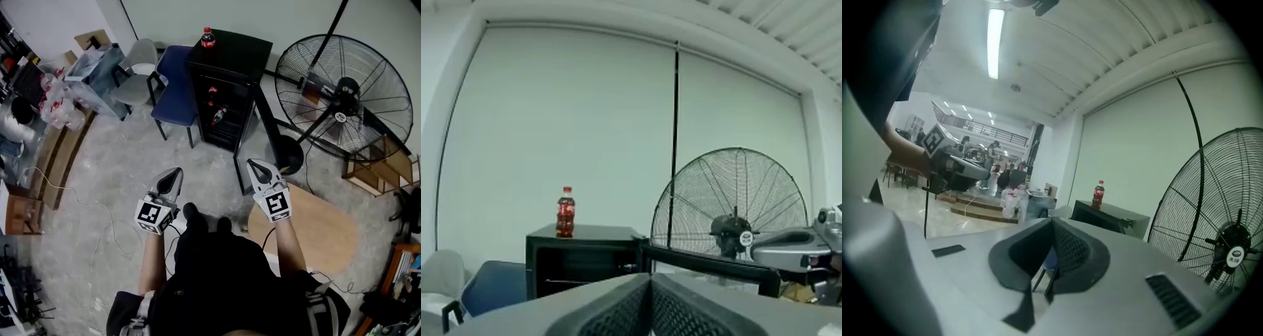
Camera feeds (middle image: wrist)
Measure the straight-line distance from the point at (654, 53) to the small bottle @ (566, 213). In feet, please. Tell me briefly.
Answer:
Around 5.0 feet, point to point.
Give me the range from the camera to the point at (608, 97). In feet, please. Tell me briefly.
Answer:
Looks like 4.5 feet.
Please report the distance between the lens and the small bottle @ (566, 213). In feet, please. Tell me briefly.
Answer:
Estimated at 2.0 feet.
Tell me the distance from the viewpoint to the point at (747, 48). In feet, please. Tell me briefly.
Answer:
Estimated at 5.1 feet.
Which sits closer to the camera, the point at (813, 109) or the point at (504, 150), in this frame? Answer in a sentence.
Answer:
The point at (504, 150) is in front.
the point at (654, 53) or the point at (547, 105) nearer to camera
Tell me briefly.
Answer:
The point at (547, 105), I think.
